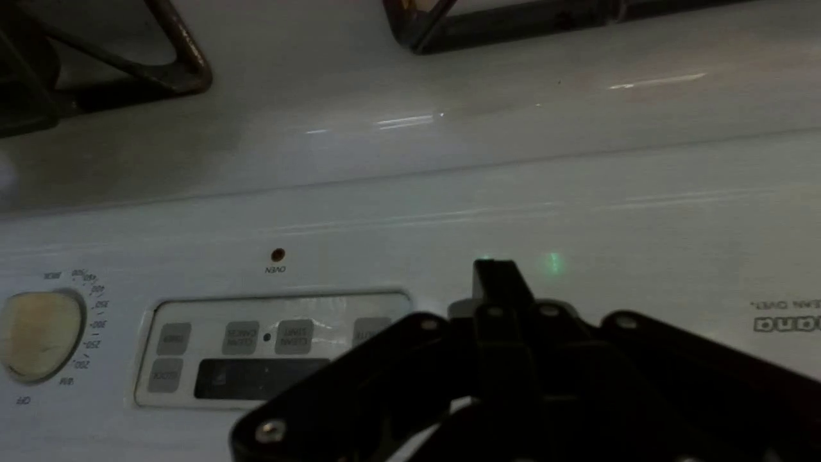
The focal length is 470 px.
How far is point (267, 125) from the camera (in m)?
0.36
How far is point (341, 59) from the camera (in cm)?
32.3
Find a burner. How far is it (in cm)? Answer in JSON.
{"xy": [43, 95], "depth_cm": 28.9}
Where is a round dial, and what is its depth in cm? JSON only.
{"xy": [41, 315], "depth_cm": 25.3}
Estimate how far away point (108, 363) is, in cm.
24.3
